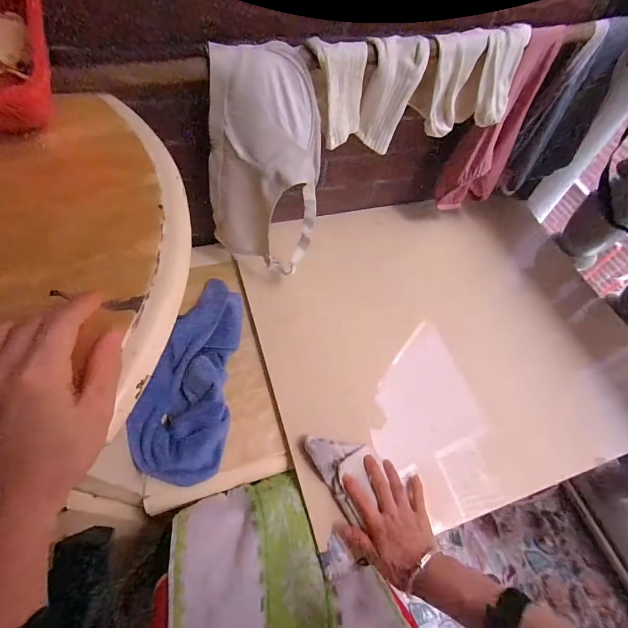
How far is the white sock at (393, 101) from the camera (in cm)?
51.5
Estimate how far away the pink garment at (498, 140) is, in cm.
63.7
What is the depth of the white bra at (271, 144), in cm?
53.8
